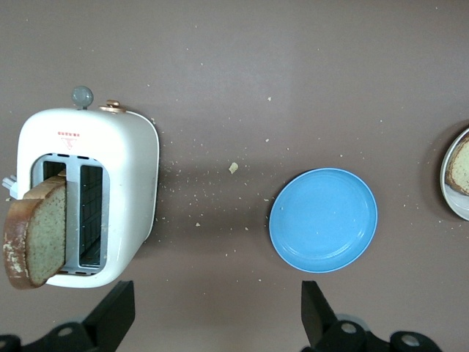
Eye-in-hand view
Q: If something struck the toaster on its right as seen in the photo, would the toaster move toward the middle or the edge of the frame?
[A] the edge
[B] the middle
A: A
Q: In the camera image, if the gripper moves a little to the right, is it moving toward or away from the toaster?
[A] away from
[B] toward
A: A
